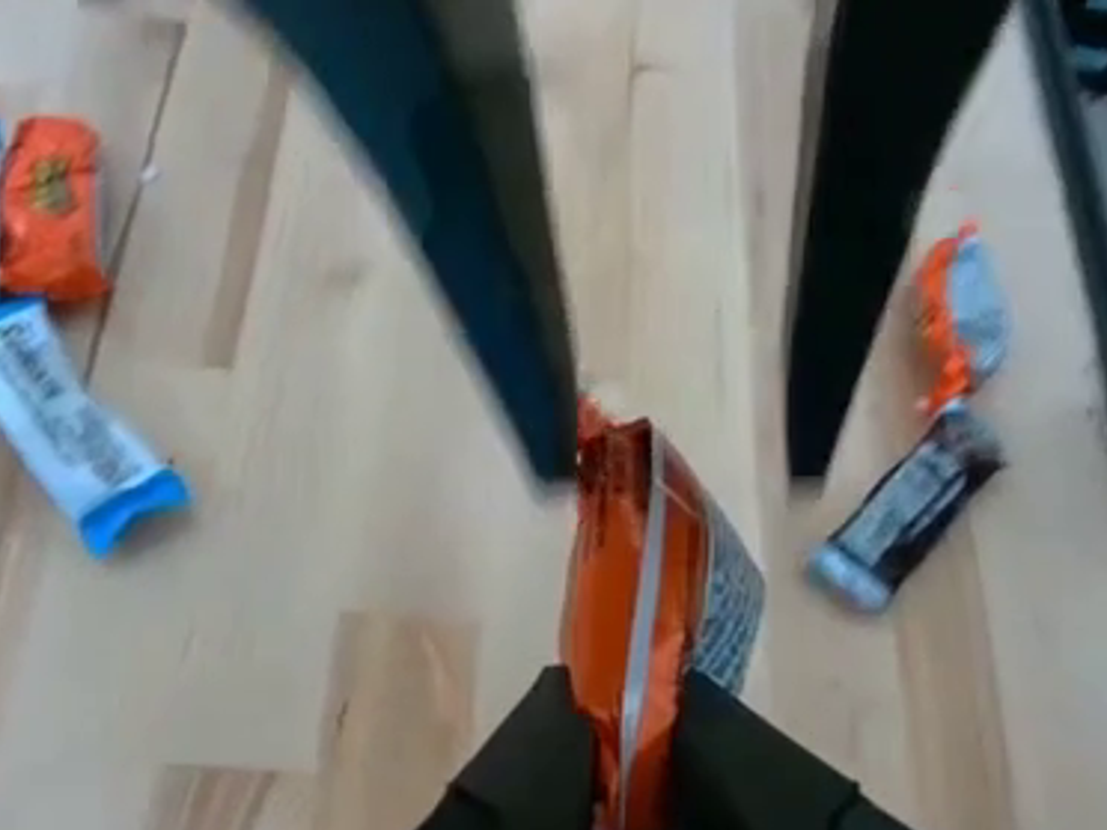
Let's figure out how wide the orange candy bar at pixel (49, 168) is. I'd say 3 cm.
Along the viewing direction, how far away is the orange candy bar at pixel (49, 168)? Around 32 cm.
